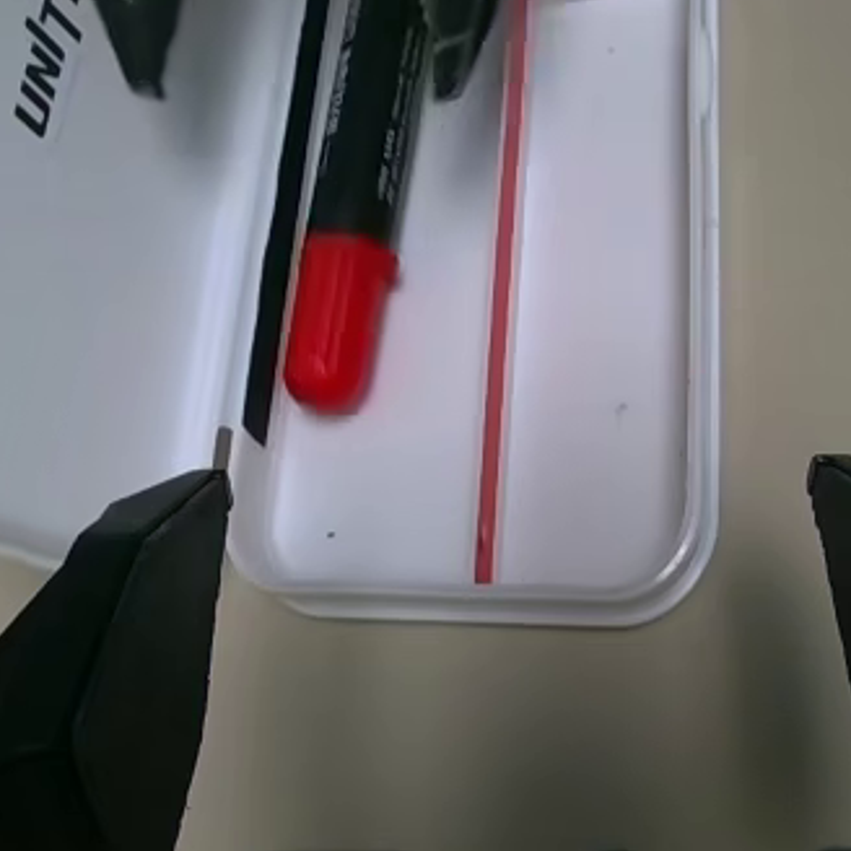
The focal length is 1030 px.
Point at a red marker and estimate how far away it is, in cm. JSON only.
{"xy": [341, 224], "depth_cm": 19.3}
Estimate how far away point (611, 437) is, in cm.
17.8
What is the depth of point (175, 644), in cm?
10.5
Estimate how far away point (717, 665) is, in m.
0.163
